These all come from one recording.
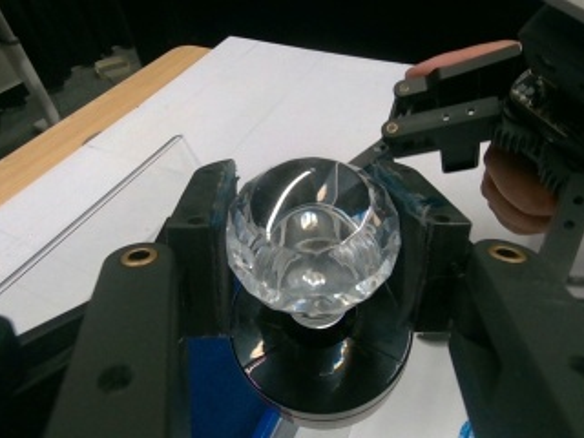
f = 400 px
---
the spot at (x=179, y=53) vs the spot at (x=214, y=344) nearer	the spot at (x=214, y=344)
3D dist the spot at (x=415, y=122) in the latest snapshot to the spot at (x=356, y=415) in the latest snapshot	13 cm
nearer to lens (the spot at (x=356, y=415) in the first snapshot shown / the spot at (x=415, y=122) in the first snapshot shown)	the spot at (x=356, y=415) in the first snapshot shown
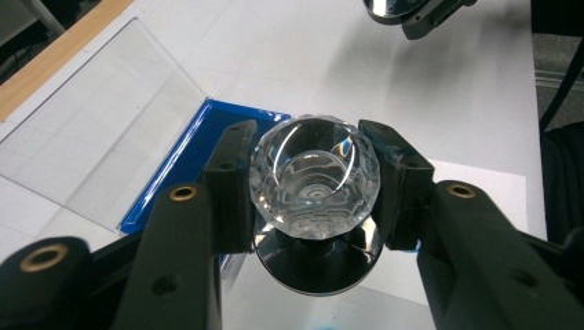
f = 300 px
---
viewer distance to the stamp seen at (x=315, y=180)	10 cm
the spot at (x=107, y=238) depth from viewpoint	23 cm
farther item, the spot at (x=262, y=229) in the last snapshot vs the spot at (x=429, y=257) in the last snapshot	the spot at (x=262, y=229) in the last snapshot
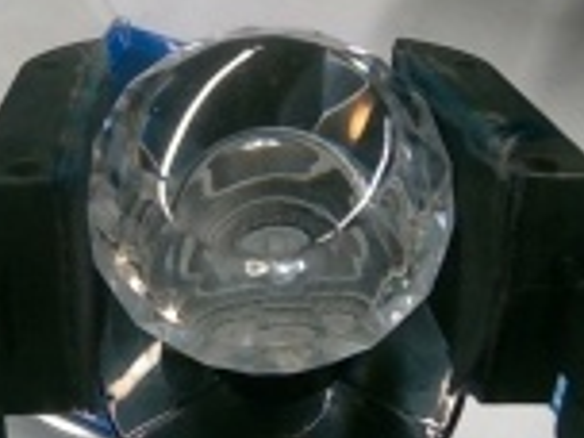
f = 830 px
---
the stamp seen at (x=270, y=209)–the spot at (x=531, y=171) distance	3 cm
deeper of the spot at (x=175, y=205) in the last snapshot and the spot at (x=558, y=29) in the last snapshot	the spot at (x=558, y=29) in the last snapshot
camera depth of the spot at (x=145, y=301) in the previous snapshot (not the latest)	5 cm
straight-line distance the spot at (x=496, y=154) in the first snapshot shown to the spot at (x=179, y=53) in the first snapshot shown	51 cm
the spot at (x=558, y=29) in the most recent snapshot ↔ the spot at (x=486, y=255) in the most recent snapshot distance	24 cm
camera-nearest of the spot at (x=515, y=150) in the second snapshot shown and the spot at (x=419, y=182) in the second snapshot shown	the spot at (x=419, y=182) in the second snapshot shown
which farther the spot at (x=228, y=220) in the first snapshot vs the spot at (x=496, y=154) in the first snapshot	the spot at (x=496, y=154) in the first snapshot
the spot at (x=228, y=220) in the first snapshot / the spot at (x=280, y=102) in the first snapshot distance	36 cm
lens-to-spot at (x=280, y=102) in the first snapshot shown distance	43 cm
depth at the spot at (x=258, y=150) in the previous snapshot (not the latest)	10 cm
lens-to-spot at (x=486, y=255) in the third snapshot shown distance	9 cm
